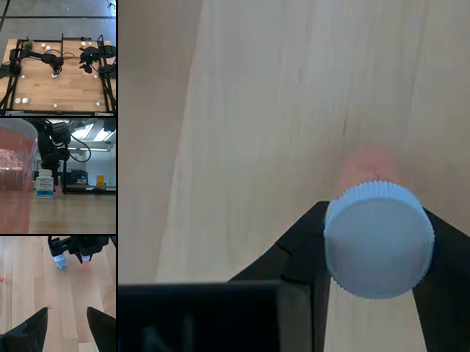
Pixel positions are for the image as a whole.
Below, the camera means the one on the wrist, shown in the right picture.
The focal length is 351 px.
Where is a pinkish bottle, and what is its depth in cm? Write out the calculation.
Position in the image: (378, 246)
Endpoints: (325, 223), (430, 223)
Apparent span = 430 − 325 = 105 px
Physical span ≈ 2.4 cm
Depth = focal length × physical span / apparent span = 351 × 2.4 / 105 = 8.0 cm
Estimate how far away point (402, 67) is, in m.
0.145
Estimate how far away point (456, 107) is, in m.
0.146
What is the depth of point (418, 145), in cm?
14.7
